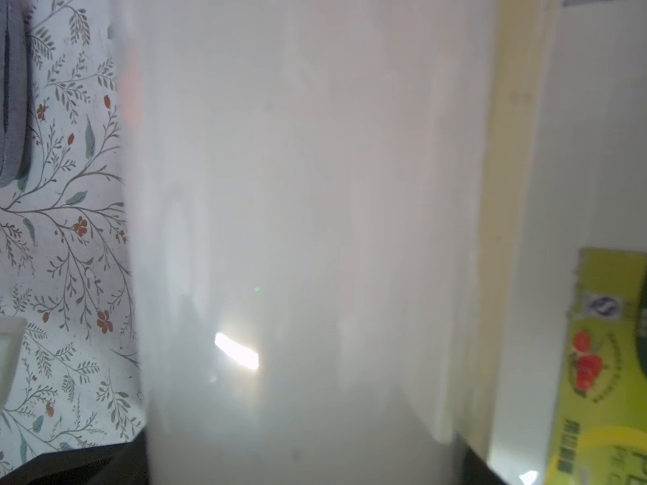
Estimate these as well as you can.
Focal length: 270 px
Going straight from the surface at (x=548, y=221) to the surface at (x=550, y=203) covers 0.2 inches.
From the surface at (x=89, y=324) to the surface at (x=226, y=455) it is 8.9 inches.
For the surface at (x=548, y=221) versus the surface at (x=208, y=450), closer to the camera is the surface at (x=208, y=450).
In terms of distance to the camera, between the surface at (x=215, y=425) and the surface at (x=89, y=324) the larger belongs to the surface at (x=89, y=324).
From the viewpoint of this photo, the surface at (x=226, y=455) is 2.6 inches away.
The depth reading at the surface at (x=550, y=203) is 3.9 inches.
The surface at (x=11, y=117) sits 8.0 inches from the camera.
